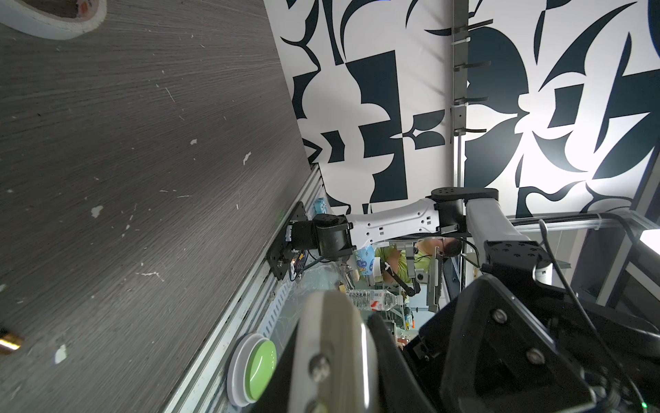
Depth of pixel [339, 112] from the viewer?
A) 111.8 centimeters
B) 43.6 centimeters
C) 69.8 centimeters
C
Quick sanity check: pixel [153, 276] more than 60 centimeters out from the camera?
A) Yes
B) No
B
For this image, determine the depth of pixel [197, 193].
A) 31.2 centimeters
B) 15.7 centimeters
A
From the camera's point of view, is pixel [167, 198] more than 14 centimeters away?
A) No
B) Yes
B
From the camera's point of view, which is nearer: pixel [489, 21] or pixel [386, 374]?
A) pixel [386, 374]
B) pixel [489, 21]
A
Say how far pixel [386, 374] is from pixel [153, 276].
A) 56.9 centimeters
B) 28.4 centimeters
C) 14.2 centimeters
B
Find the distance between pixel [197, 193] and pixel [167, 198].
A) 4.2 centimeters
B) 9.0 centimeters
A
